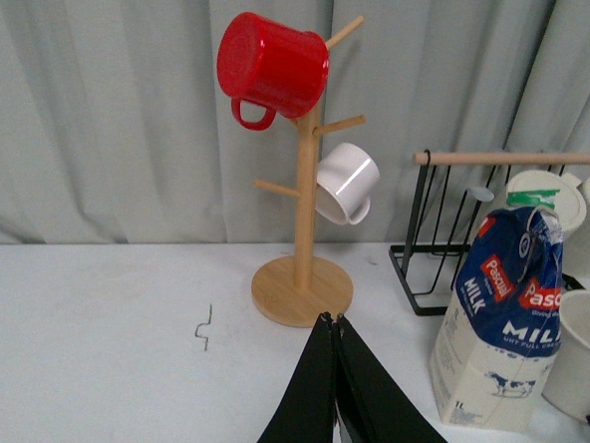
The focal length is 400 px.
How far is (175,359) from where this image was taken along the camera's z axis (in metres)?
0.41

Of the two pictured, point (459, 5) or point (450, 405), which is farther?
point (459, 5)

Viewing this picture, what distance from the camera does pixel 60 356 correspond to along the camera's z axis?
0.40 m

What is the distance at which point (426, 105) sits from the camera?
0.48 metres

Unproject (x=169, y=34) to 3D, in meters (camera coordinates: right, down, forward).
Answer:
(-0.128, -0.191, 0.408)

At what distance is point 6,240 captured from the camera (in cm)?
56.2

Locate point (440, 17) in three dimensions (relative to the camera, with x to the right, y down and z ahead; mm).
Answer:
(152, -213, 422)

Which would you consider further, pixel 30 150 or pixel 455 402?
pixel 30 150

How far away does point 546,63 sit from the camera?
0.45 m

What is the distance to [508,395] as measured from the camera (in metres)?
0.31

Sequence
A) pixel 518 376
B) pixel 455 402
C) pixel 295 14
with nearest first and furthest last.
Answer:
pixel 518 376 → pixel 455 402 → pixel 295 14

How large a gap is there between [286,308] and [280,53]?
0.906 feet

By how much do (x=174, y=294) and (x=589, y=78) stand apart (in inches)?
21.56

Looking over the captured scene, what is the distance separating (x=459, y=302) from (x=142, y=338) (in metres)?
0.33

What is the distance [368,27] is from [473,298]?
28.2 centimetres

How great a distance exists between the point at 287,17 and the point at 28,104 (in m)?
0.29

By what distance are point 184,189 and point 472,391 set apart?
1.284 ft

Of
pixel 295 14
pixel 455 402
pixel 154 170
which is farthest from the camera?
pixel 154 170

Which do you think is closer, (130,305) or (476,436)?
(476,436)

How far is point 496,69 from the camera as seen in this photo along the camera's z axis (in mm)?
450

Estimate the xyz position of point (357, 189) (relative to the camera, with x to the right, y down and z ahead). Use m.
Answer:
(0.068, -0.035, 0.438)

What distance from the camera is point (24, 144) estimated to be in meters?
0.46

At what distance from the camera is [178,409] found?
35.8cm
